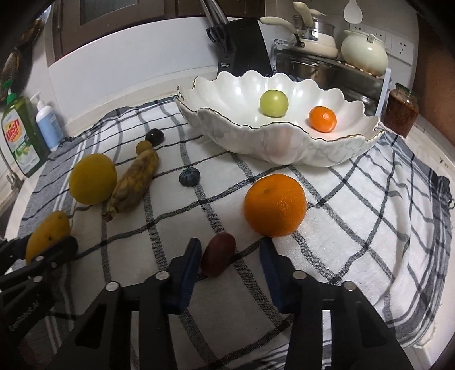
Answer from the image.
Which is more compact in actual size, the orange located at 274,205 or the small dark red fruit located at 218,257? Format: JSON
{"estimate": "small dark red fruit"}
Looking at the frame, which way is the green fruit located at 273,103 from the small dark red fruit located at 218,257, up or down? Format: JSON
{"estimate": "up"}
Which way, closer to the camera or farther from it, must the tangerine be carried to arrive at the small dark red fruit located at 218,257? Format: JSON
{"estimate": "closer"}
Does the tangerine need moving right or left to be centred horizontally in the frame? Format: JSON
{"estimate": "left"}
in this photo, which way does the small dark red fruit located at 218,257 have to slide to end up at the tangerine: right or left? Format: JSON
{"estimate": "right"}
